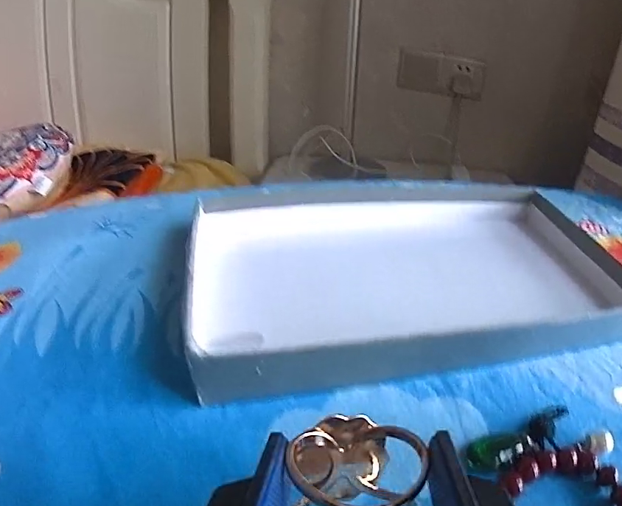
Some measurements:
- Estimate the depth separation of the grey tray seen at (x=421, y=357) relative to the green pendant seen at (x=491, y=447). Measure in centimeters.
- Approximately 3.5 centimetres
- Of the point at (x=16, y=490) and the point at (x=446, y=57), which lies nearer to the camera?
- The point at (x=16, y=490)
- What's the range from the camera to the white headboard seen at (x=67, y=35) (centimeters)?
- Approximately 82.0 centimetres
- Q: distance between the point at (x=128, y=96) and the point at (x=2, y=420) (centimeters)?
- Approximately 85.5 centimetres
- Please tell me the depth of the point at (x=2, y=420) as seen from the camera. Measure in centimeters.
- Approximately 18.6 centimetres
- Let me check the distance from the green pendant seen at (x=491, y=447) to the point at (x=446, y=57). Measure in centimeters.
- Approximately 84.5 centimetres
